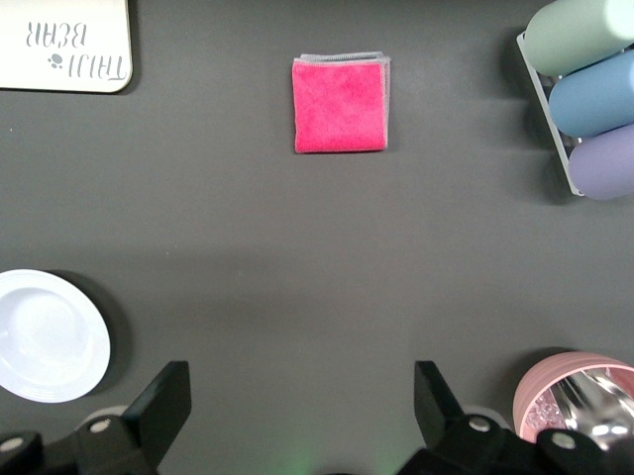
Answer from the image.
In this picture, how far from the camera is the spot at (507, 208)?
52.5cm.
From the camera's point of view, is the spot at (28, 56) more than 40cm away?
Yes.
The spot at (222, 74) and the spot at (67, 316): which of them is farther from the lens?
The spot at (67, 316).
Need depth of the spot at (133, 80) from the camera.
51.3cm.
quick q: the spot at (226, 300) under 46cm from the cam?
No.
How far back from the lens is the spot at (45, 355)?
60.8cm.
